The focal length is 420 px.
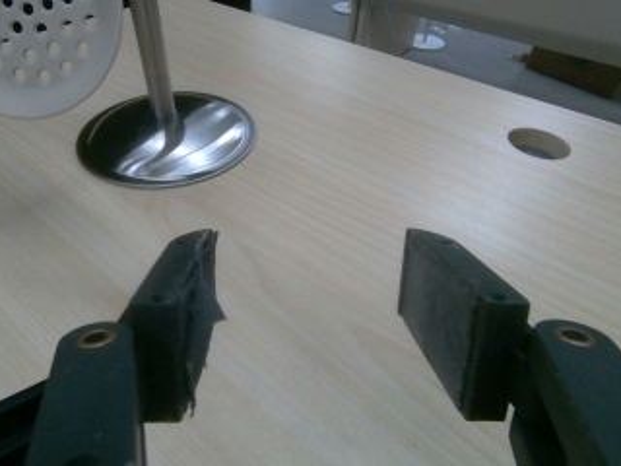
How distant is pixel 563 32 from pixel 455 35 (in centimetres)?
100.1

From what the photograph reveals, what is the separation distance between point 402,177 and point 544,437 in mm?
272

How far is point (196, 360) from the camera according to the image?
78mm

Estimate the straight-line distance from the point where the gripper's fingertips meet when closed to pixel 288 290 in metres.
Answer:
0.13

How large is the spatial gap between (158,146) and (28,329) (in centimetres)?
16.6

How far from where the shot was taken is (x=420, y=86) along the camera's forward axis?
0.44 metres

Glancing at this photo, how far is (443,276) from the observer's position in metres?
0.09

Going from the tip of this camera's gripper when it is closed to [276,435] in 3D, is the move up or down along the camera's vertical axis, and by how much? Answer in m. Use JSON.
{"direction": "down", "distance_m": 0.083}

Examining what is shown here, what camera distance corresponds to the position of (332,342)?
0.22 m

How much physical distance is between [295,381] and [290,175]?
16.2cm

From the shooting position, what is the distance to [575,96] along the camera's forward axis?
1.81 meters

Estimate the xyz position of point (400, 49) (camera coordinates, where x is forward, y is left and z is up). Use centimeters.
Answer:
(194.3, -40.2, 82.8)

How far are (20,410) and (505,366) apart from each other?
0.252 feet

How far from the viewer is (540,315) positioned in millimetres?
245

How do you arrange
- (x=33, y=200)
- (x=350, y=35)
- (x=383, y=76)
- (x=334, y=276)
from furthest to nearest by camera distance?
(x=350, y=35) → (x=383, y=76) → (x=33, y=200) → (x=334, y=276)

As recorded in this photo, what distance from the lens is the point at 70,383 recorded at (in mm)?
53

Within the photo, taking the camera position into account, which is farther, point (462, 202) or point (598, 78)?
point (598, 78)

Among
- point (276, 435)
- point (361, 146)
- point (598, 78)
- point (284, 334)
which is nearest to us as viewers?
point (276, 435)

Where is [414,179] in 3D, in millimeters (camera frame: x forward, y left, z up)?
(325, -77, 40)

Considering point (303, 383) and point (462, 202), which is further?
point (462, 202)

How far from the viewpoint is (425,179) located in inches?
12.85

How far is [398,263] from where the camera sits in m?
0.26

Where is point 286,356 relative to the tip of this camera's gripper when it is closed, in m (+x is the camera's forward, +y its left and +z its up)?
(0.100, 0.011, -0.056)

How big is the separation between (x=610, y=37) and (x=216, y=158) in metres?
1.37

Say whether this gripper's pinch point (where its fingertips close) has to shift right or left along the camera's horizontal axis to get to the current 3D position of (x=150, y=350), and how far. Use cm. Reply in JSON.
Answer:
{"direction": "left", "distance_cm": 2.5}

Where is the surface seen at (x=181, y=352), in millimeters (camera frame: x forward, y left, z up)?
(69, 22, -20)

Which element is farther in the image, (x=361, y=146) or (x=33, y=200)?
(x=361, y=146)
